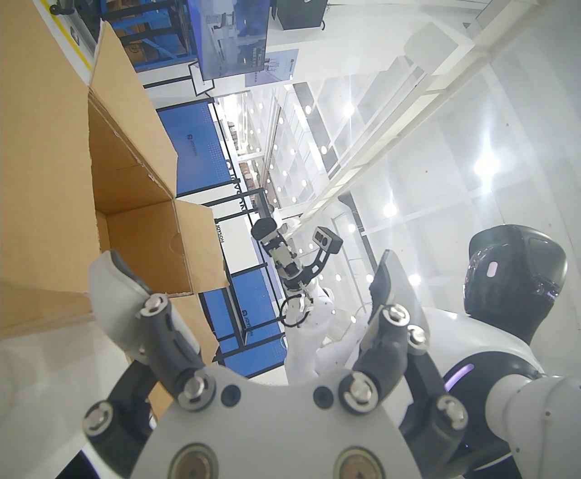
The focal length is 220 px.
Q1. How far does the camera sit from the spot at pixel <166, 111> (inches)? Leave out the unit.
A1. 132.9

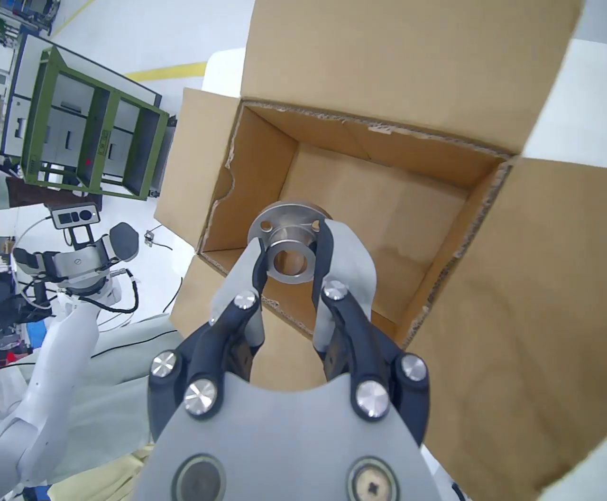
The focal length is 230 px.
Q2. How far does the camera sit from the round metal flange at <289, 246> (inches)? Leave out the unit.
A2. 4.9

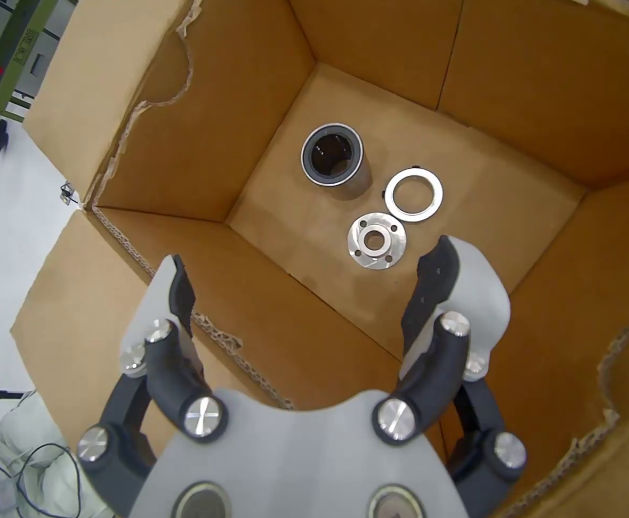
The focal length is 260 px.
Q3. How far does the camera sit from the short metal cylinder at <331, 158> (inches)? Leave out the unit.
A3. 9.1

